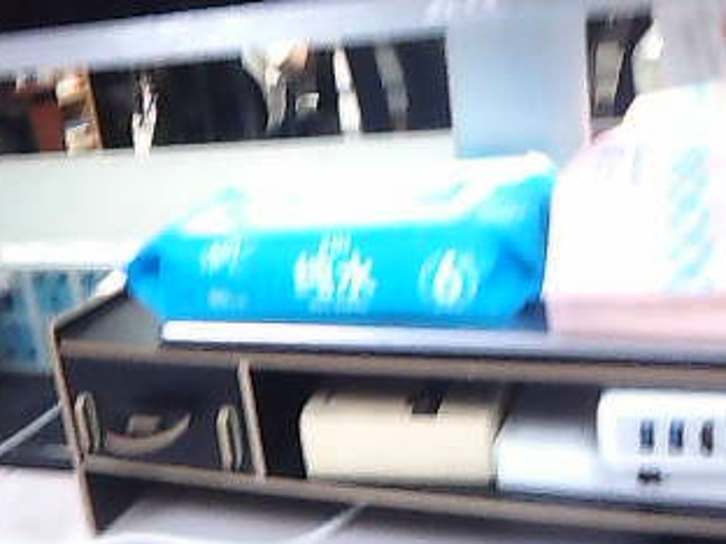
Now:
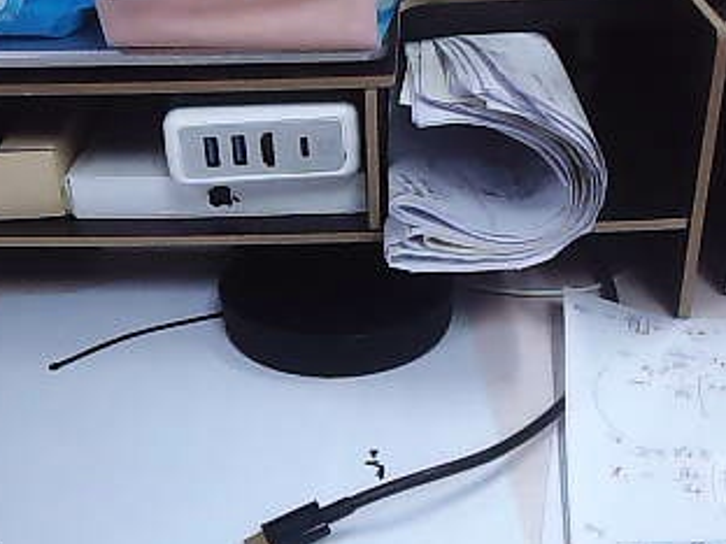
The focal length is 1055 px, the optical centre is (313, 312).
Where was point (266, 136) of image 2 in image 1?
[707, 425]
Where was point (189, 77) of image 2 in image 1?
[631, 368]
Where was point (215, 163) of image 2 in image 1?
[649, 447]
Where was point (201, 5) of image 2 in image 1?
[650, 302]
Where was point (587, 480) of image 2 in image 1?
out of view
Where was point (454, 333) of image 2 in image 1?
out of view
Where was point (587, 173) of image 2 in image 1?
out of view
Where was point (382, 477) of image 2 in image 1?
out of view
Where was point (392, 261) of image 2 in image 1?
out of view
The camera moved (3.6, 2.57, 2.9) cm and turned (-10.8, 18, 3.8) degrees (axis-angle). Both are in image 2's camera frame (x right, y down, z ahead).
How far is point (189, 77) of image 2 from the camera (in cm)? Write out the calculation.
Match in image 1: (631, 368)
Lens distortion: small
Corrected for the turn = (631, 368) rotated by (10.8, -18, -3.8) degrees = (287, 159)
Parallax in x = 287 − 189 = 98 px
Pixels from centre = 287 − 313 = -26 px
Depth = (focal length × move right − pixels from centre × move ahead) ÷ parallax = (1055 × 3.6 − (-26) × 2.9) ÷ 98 = (3798 − (-75.4)) ÷ 98 = 3873.4 ÷ 98 = 39.5 cm
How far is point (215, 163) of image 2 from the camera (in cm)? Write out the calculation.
Match in image 1: (649, 447)
Lens distortion: small
Corrected for the turn = (649, 447) rotated by (10.8, -18, -3.8) degrees = (307, 234)
Parallax in x = 307 − 215 = 92 px
Pixels from centre = 307 − 313 = -6 px
Depth = (focal length × move right − pixels from centre × move ahead) ÷ parallax = (1055 × 3.6 − (-6) × 2.9) ÷ 92 = (3798 − (-17.4)) ÷ 92 = 3815.4 ÷ 92 = 41.5 cm
